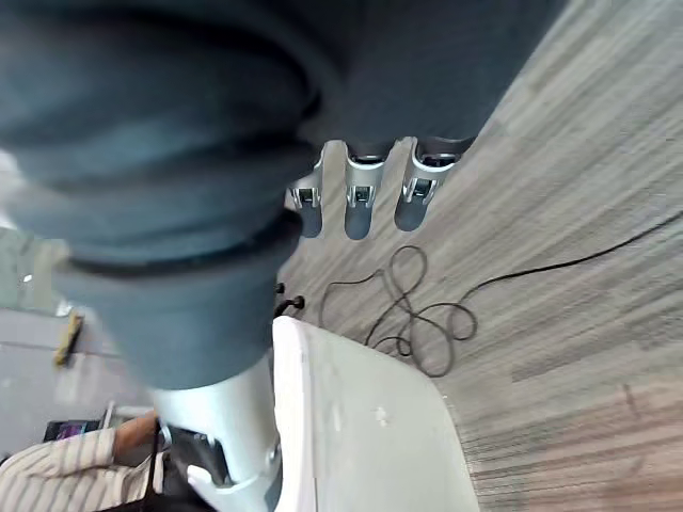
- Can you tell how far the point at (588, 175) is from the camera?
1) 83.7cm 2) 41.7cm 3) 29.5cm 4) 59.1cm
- 4)
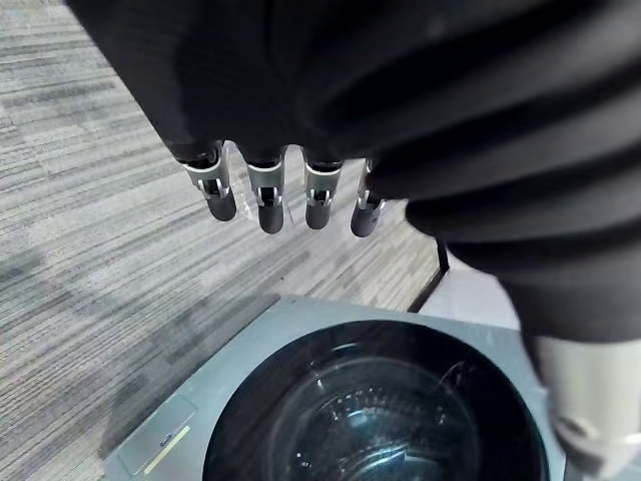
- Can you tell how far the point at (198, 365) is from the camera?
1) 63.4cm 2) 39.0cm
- 1)
